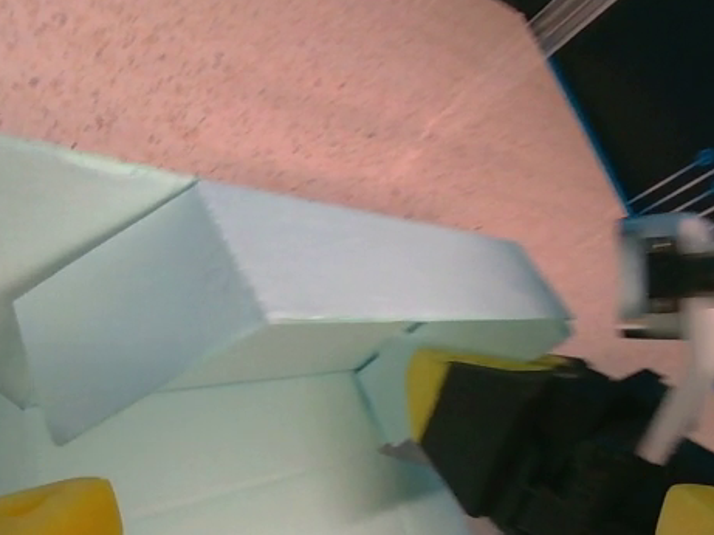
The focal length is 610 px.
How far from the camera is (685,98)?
67.6 cm

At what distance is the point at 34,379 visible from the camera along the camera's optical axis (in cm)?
11.7

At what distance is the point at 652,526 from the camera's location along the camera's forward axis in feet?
0.570

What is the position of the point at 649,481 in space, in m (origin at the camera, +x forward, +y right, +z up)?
(0.180, 0.091, -0.066)

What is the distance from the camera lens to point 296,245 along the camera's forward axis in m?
0.130

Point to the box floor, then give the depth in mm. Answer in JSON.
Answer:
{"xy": [242, 510], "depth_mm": 217}

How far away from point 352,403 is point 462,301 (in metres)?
0.127

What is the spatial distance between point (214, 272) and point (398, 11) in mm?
472

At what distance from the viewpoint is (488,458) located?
0.685ft

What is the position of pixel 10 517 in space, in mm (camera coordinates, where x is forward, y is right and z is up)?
(78, -45, -32)

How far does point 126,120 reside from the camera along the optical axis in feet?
0.902

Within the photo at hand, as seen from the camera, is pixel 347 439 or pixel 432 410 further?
pixel 347 439

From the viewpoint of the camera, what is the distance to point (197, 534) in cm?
20.3

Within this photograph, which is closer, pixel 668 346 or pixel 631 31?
pixel 668 346

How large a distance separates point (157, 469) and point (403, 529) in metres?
0.113

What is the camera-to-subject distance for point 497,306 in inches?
6.97

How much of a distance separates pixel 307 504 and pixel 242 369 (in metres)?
0.059

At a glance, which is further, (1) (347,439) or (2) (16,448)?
(1) (347,439)
